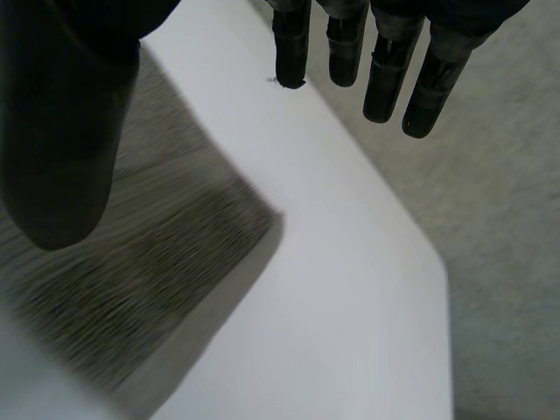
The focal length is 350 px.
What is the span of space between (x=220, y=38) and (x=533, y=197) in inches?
21.95

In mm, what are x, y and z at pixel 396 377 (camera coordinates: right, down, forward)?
(118, 168, 338)

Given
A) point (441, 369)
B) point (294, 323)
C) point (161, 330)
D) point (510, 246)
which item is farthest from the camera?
point (510, 246)

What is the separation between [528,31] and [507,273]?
405 mm

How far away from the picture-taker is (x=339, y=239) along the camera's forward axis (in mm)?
399

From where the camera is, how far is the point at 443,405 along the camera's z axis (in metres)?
0.382

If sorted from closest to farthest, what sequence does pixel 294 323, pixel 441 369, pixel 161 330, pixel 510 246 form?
1. pixel 161 330
2. pixel 294 323
3. pixel 441 369
4. pixel 510 246

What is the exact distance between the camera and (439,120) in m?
0.583

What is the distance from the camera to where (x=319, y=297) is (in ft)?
1.017

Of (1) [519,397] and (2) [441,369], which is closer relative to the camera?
(2) [441,369]

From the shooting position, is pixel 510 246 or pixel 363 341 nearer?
pixel 363 341

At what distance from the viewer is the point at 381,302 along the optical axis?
0.395m

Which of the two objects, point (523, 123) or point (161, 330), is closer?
point (161, 330)

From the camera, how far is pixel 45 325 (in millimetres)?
153

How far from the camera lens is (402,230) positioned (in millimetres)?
582

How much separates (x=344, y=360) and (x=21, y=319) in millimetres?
236

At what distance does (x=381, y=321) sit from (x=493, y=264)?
39.2 centimetres

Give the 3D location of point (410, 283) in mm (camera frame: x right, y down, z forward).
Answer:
(190, 109, 489)

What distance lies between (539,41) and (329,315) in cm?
51.1

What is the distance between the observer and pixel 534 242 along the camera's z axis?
594 mm

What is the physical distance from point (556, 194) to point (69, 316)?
0.682m

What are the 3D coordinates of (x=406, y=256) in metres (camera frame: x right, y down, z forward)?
(0.202, 0.077, 0.536)

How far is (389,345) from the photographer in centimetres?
36.0
